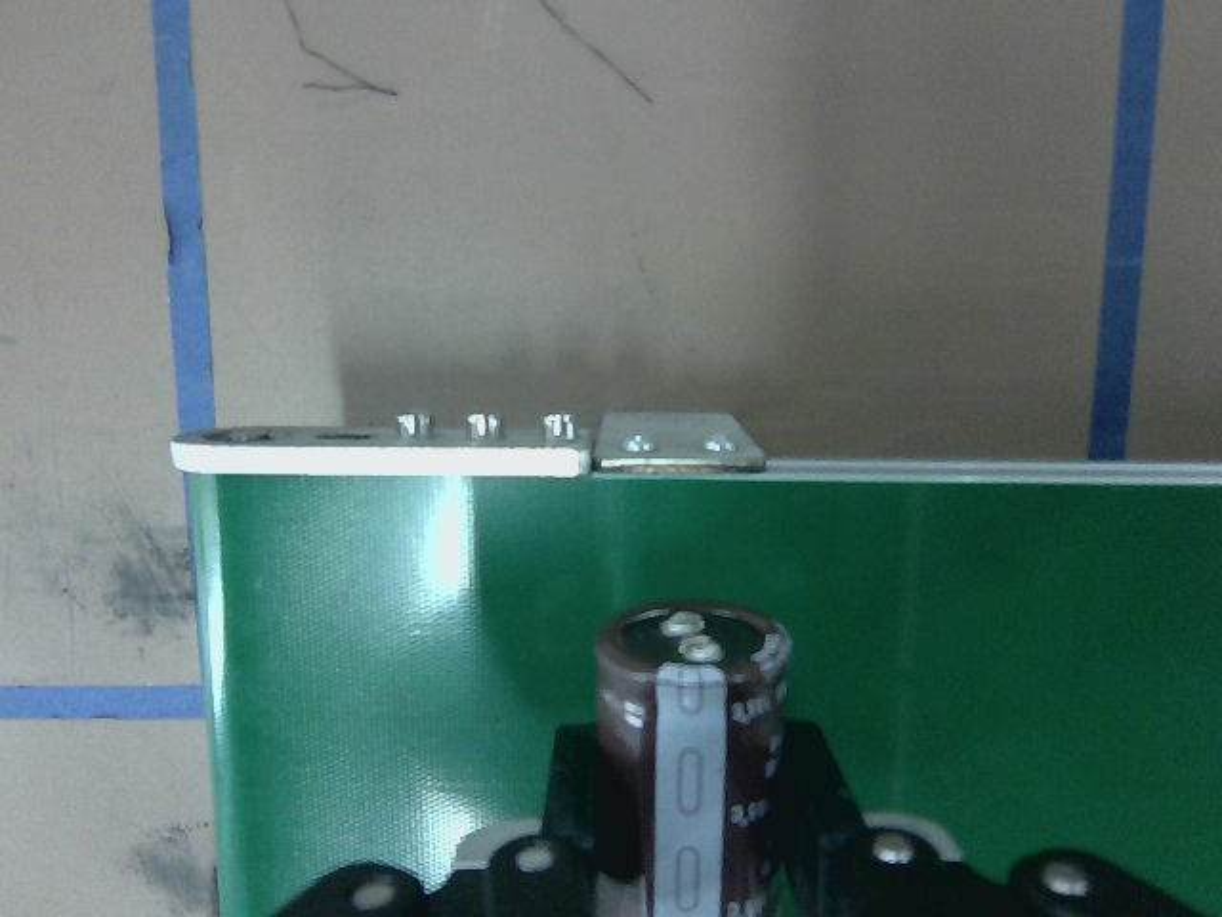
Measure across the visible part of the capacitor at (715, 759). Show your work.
Real span: about 2.6 cm
Opposite edges: (602, 759), (778, 759)
Apparent span = 778 - 602 = 176 px
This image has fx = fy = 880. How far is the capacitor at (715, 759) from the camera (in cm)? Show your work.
Depth = focal length * real span / apparent span = 880 * 2.6 / 176 = 13.0 cm
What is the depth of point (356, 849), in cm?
18.3
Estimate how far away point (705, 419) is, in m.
0.222
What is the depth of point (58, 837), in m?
0.259
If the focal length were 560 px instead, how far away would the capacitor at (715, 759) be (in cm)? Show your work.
Depth = focal length * real span / apparent span = 560 * 2.6 / 176 = 8.3 cm
